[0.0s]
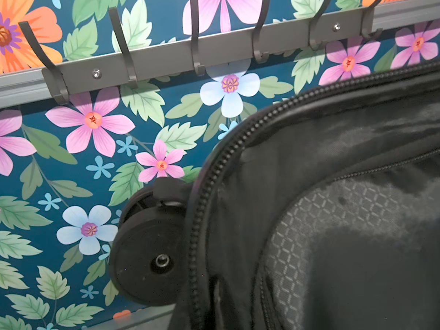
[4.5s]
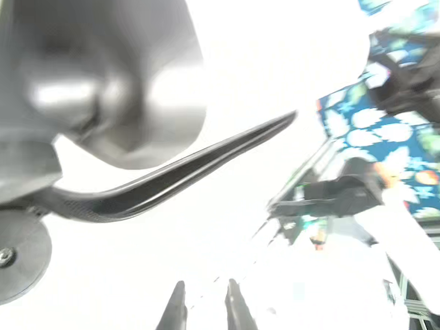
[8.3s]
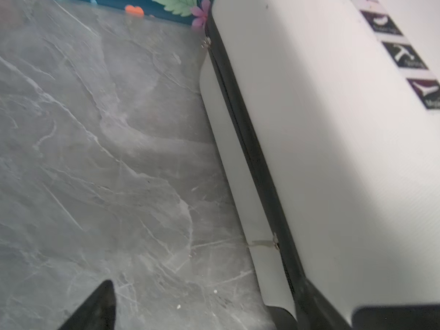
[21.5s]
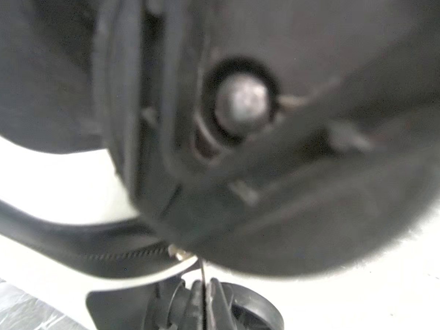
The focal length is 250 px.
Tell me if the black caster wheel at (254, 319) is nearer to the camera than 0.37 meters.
Yep

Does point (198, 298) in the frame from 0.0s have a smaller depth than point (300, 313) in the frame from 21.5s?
Yep

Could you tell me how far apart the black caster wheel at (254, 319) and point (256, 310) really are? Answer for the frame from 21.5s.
0.007 meters

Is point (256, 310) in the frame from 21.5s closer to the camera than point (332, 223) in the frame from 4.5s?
Yep

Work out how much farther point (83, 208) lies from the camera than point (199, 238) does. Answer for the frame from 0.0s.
0.292 meters

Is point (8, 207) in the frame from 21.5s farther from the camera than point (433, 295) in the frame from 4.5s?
Nope

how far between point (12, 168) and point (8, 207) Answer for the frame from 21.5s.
0.017 meters

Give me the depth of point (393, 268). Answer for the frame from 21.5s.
0.246 meters

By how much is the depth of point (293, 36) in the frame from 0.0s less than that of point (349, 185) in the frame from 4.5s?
0.063 meters

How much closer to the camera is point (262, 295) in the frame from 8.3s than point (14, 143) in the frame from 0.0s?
0.059 meters

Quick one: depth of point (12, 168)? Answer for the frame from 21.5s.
0.076 meters

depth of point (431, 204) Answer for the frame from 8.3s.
0.113 meters

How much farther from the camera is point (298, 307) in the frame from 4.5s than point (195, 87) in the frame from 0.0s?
0.073 meters

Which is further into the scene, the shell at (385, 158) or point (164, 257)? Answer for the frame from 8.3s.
Point (164, 257)

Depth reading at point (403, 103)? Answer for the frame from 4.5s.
0.335 meters

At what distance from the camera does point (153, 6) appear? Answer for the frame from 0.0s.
0.306 meters

